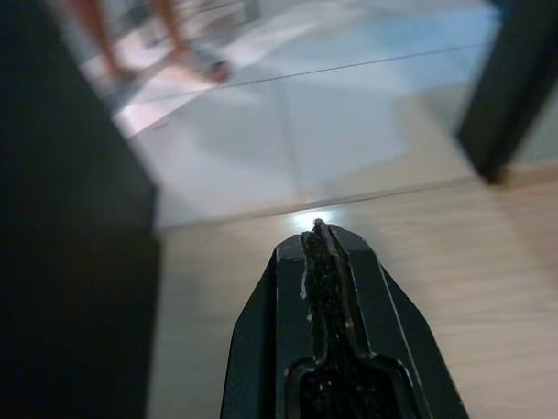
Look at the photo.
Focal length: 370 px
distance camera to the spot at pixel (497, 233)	0.81 m
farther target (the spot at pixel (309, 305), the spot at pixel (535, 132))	the spot at pixel (535, 132)
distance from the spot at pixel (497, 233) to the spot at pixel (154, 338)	0.77 m
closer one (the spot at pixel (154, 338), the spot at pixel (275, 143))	the spot at pixel (154, 338)
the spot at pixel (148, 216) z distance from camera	0.92 m
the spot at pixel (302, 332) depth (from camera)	0.06 m
